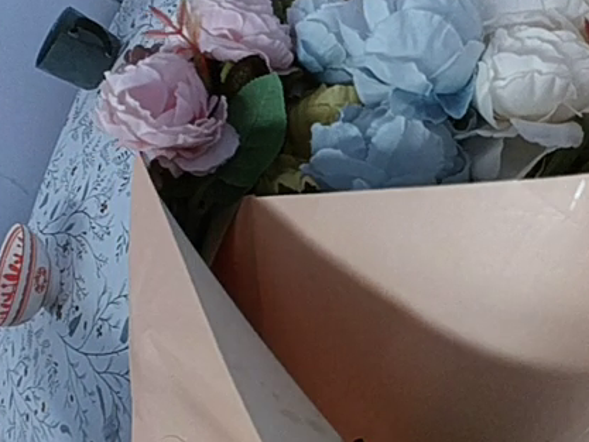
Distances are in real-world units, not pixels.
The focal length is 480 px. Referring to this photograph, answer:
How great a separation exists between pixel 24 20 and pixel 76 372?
0.556 metres

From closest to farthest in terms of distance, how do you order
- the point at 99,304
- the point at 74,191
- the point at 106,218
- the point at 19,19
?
the point at 99,304, the point at 106,218, the point at 74,191, the point at 19,19

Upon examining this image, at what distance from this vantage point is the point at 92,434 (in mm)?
361

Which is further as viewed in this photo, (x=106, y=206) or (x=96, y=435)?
(x=106, y=206)

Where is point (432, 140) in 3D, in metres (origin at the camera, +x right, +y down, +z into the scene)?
(0.037, -0.021, 0.123)

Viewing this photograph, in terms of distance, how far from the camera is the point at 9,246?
1.628 feet

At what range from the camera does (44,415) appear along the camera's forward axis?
43.7cm

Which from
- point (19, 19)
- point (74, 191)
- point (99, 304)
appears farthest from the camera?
point (19, 19)

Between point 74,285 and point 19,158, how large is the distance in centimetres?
34.7

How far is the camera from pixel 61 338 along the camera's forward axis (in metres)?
0.448

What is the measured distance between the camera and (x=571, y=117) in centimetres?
13.8

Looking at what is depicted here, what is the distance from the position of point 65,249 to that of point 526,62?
500 mm

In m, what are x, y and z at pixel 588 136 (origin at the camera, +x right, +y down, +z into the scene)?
(0.099, -0.029, 0.141)

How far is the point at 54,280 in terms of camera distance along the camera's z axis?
1.550 ft

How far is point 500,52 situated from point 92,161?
48.7cm

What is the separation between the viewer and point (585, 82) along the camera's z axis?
0.429 ft

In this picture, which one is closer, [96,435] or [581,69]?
[581,69]

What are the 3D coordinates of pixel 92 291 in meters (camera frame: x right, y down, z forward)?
(-0.190, 0.065, 0.422)

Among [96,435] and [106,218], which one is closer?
[96,435]

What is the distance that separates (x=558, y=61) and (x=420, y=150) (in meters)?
0.059

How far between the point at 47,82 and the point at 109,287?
463 millimetres

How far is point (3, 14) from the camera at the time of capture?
2.008ft

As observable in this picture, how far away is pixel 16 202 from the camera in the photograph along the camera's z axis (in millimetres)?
685
